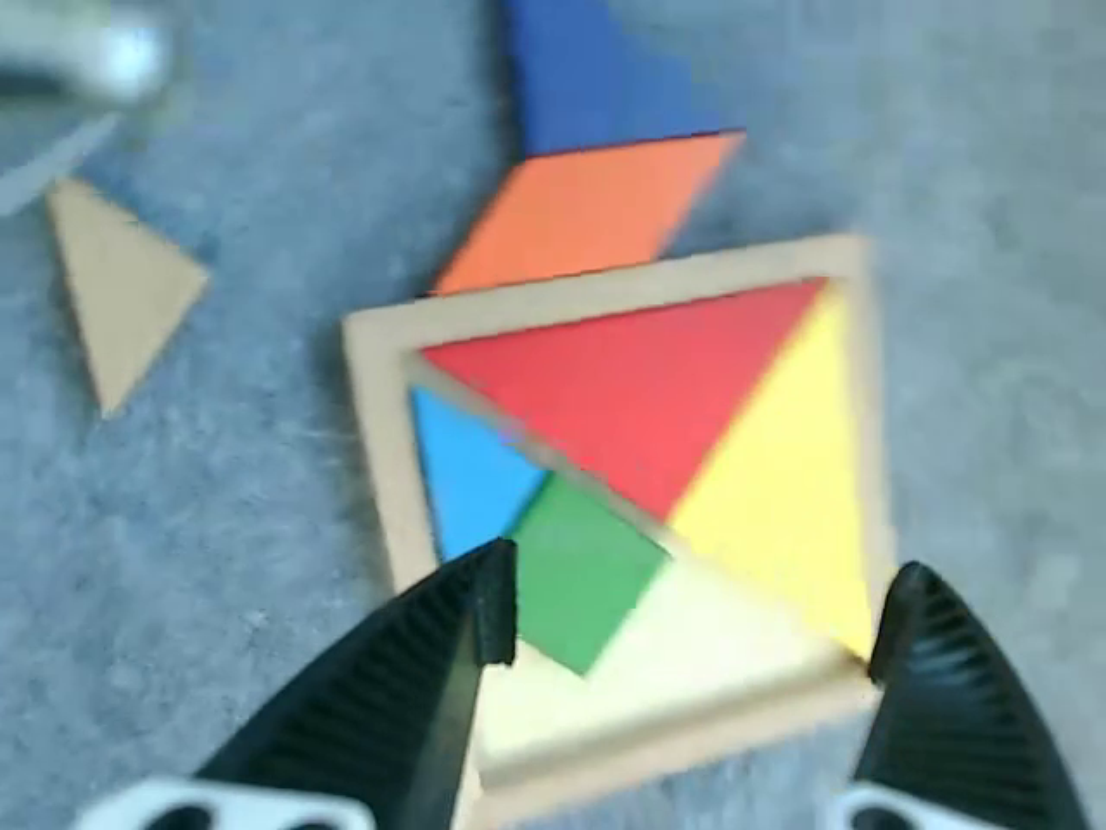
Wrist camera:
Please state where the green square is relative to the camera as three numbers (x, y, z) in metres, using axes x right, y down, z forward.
(0.004, 0.033, 0.177)
